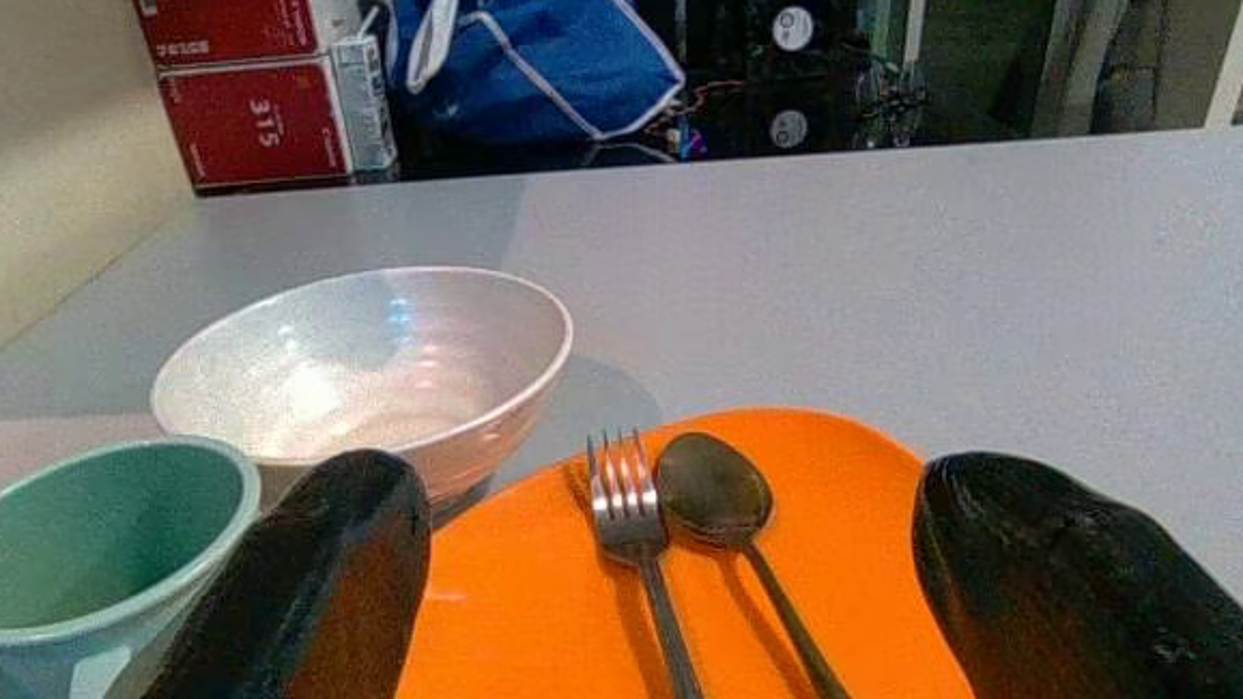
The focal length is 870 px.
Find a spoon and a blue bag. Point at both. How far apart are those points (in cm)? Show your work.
Spoon: pixel (717, 493), depth ≈ 30.3 cm
Blue bag: pixel (525, 46), depth ≈ 80.1 cm
Difference in the image plane ≈ 38.3 cm
Depth difference = 80.1 - 30.3 = 49.8 cm
Straight-line distance = sqrt(difference in the image plane^2 + depth difference^2) = sqrt(38.3^2 + 49.8^2) = 62.8 cm
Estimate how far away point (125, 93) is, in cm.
73.3
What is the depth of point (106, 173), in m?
0.701
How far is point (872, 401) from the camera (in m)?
0.371
